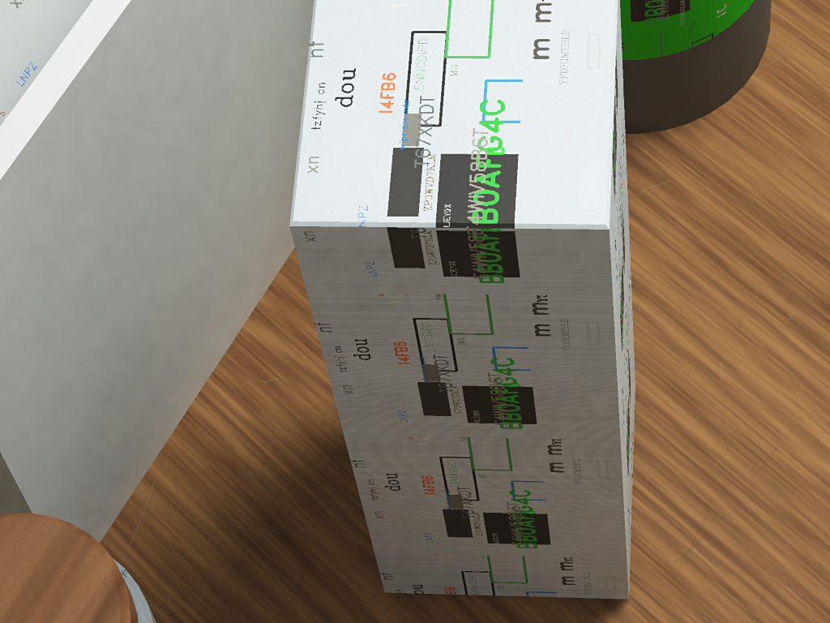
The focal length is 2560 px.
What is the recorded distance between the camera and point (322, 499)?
2.453 feet

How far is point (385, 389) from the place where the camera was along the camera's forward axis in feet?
2.038

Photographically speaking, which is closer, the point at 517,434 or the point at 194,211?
the point at 517,434

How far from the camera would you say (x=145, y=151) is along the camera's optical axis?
0.671 metres

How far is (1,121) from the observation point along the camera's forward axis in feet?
2.454

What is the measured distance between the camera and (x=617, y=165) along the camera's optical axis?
58.9 cm

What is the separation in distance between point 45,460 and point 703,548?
0.615 ft

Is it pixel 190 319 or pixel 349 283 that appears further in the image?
pixel 190 319

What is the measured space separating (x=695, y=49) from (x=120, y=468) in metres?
0.212

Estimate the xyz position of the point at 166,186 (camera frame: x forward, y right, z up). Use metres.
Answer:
(0.691, -0.067, 0.034)

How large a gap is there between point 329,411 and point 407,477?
10.2cm

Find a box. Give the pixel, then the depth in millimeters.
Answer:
[475, 285], 574 millimeters

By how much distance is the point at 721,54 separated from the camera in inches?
30.64

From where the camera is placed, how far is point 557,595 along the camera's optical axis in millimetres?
724

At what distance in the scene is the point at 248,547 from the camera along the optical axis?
74.2 centimetres

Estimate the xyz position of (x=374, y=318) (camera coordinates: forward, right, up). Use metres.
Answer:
(0.590, -0.009, -0.002)

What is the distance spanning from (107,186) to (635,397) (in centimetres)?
18.2
